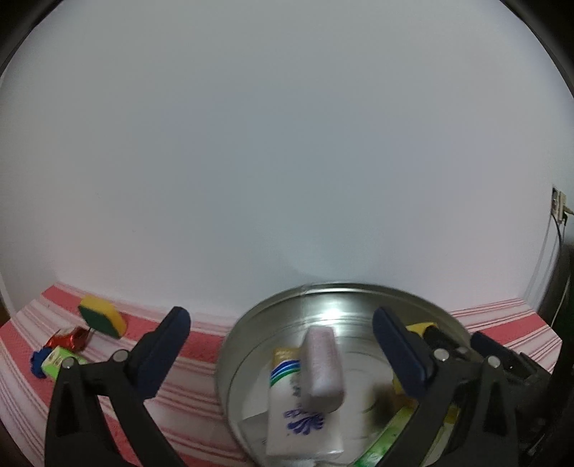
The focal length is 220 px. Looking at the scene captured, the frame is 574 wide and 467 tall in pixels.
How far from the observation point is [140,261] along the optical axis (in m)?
0.30

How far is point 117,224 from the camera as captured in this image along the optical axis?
277mm

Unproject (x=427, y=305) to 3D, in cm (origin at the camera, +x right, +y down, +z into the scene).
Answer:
(19.6, 8.4, 24.4)

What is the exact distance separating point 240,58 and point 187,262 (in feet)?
0.93

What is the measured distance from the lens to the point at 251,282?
30.6 centimetres

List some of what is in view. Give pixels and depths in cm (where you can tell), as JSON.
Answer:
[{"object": "red wrapper", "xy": [70, 340]}, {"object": "wall socket", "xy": [558, 208]}, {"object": "pinkish white box", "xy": [323, 363], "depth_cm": 13.3}, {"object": "round metal bowl", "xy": [323, 289], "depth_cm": 29.2}, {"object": "small green box", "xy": [57, 361]}]

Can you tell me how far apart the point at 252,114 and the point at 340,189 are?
0.463 ft

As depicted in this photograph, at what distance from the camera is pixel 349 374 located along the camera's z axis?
0.22 metres

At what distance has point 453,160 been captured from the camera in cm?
22.0

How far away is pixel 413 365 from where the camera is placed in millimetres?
63

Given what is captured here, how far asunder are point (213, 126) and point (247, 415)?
32.0 cm

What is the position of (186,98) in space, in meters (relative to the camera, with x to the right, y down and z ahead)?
(-0.123, -0.184, 0.216)

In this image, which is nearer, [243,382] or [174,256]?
[243,382]

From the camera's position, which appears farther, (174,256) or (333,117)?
(174,256)

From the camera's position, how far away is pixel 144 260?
29.7cm

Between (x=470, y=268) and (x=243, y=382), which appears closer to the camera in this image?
(x=243, y=382)

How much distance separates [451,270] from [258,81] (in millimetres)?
399

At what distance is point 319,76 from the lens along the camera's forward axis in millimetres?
201
